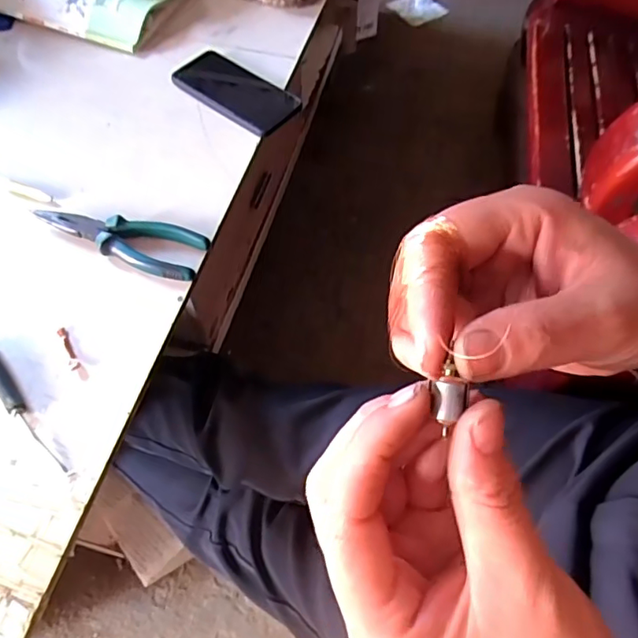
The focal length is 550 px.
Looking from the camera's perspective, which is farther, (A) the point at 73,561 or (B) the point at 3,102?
(A) the point at 73,561

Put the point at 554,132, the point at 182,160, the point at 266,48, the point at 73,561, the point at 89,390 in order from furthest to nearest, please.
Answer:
the point at 554,132 > the point at 73,561 > the point at 266,48 > the point at 182,160 > the point at 89,390

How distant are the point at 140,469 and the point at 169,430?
0.08m

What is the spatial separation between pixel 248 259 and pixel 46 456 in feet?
1.87

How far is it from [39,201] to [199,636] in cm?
60.8

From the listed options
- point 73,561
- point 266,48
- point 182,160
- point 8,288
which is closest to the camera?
point 8,288

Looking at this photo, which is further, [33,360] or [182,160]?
[182,160]

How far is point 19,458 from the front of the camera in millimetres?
442

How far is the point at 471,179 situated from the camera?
1.16m

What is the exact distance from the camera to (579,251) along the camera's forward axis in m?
0.19

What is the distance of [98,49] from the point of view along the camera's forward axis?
681 mm

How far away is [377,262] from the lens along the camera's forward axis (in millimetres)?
1073

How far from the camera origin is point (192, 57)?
0.67 metres

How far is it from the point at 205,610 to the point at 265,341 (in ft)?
1.42

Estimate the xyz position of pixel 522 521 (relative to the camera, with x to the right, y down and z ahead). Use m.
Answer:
(0.060, 0.059, 0.160)

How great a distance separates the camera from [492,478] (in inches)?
6.25

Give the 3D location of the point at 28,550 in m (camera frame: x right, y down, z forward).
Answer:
(-0.217, 0.173, 0.407)

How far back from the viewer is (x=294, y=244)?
1.04 meters

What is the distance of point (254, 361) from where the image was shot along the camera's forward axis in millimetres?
963

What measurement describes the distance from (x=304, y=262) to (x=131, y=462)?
0.52 meters

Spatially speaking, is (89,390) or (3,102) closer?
(89,390)

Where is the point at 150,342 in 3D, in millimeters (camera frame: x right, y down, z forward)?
(-155, 21, 499)

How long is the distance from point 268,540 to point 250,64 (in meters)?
0.56
